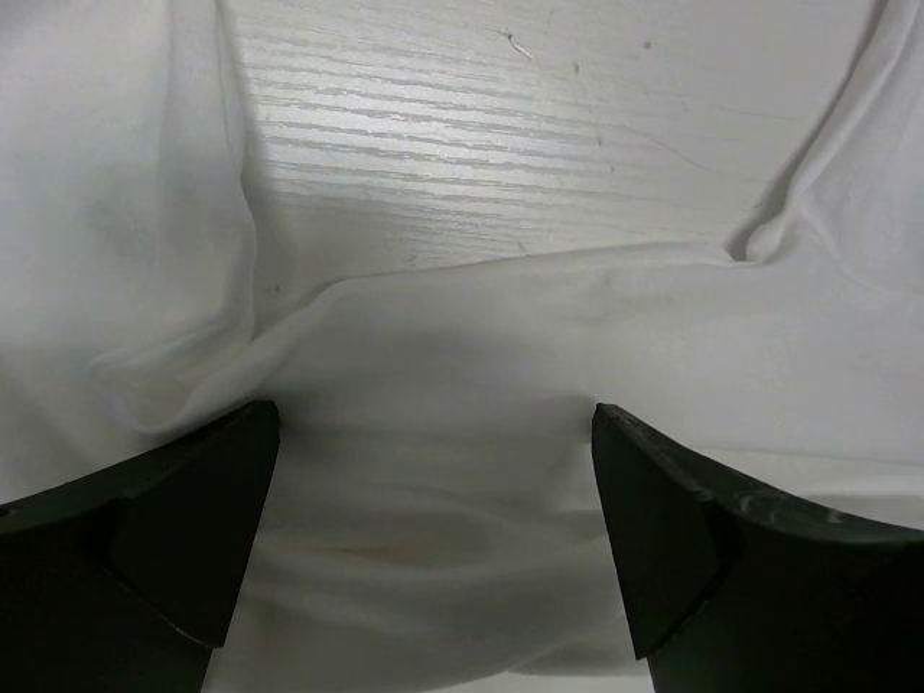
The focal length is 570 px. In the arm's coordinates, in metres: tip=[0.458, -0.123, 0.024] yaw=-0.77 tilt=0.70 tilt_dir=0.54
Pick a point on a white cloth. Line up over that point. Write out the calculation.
White cloth: pixel (430, 552)
Going straight down, the gripper lands at: (428, 411)
Gap right in the image ≈ 0.001 m
Gap up in the image ≈ -0.042 m
Image right, in the arm's axes = (cos(yaw), sin(yaw)) = (cos(-0.77), sin(-0.77)) = (0.718, -0.696)
Image up, in the arm's axes = (-sin(yaw), cos(yaw)) = (0.696, 0.718)
Move = gap right · image right + gap up · image up = 0.001 · (0.718, -0.696) + (-0.042) · (0.696, 0.718) = (-0.029, -0.031) m
Target = tip + move = (0.458, -0.123) + (-0.029, -0.031) = (0.429, -0.154) m
Length of the move = √((-0.029)² + (-0.031)²) = 0.042 m
Already lined up (within 0.02 m)? 0.042 ≥ 0.02, so no
